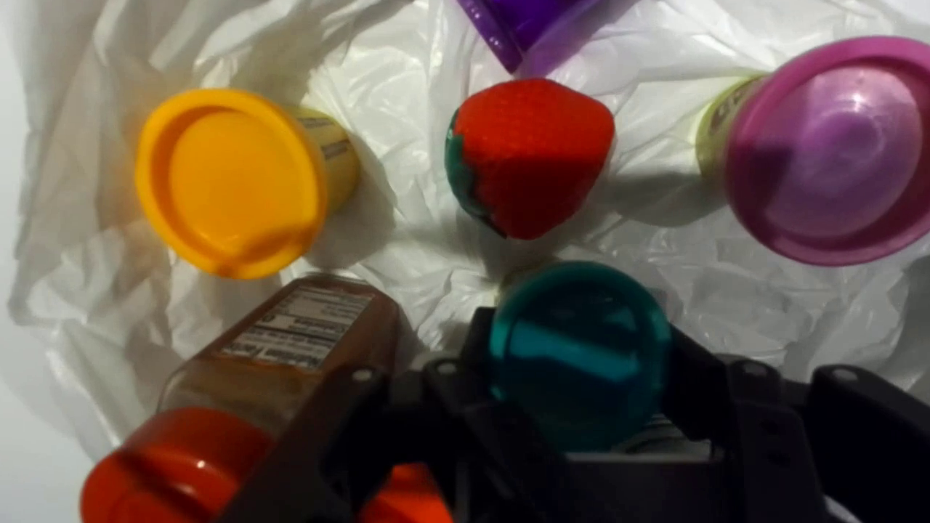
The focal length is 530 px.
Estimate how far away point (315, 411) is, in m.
0.106
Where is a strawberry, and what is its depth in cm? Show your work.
Position in the image: (536, 156)
Endpoints: (490, 227), (555, 82)
Size in pixels = sqrt((555 - 490)^2 + (227 - 82)^2) = 159 px
Physical size: about 4.5 cm
Depth = focal length * physical size / size in pixels = 530 * 4.5 / 159 = 15.0 cm
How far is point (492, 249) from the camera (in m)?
0.187
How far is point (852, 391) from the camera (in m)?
0.112
